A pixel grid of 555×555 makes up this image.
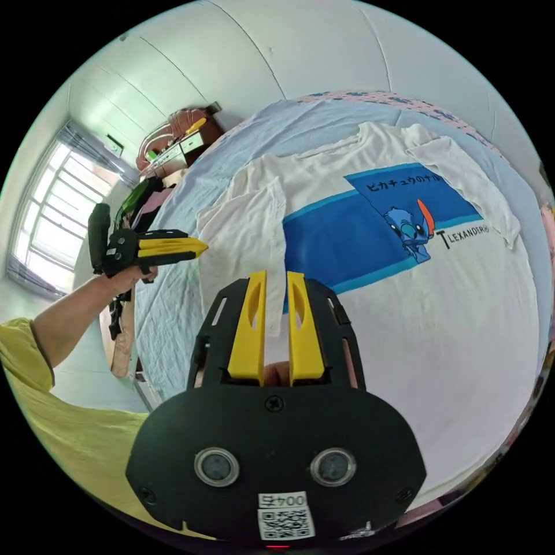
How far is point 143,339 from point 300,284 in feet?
1.405

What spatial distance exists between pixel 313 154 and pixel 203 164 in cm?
41.2

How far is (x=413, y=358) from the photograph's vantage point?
12.3cm

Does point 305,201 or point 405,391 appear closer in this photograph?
point 405,391

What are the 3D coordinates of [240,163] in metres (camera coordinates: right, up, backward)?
(-0.101, 0.311, -0.352)

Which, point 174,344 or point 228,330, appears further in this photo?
point 174,344

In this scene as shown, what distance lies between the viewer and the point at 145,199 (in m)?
0.969

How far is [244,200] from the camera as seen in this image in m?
0.277

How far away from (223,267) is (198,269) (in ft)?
0.235

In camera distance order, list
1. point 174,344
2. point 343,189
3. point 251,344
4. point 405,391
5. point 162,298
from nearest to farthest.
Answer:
point 251,344 → point 405,391 → point 343,189 → point 174,344 → point 162,298

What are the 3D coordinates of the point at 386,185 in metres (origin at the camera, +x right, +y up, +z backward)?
(0.162, 0.147, -0.188)

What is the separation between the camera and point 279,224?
226mm

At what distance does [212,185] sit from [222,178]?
0.033 m

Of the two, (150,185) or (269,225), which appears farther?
(150,185)

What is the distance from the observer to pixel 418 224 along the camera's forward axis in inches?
6.17

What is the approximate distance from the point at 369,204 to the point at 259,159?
25.6 cm

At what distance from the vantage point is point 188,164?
1.038m

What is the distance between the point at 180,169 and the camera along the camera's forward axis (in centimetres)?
113.4

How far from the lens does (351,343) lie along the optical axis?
7.0cm

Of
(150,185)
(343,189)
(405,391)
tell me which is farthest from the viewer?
(150,185)

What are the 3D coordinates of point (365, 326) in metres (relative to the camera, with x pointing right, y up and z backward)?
(0.091, -0.047, -0.155)

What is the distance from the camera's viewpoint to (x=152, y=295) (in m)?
0.331

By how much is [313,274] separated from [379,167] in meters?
0.222
